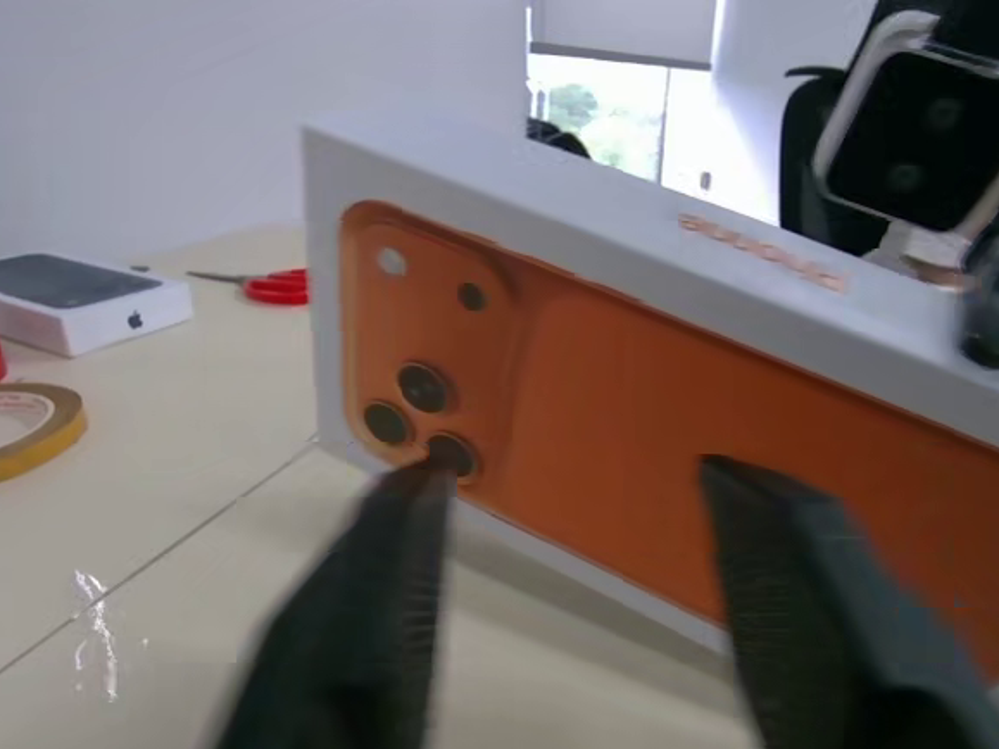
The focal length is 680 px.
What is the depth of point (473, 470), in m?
0.17
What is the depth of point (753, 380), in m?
0.13
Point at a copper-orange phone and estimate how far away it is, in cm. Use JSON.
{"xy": [556, 375], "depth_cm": 14.9}
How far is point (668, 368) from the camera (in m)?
0.14
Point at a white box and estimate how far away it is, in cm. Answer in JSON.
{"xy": [854, 337], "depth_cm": 11.4}
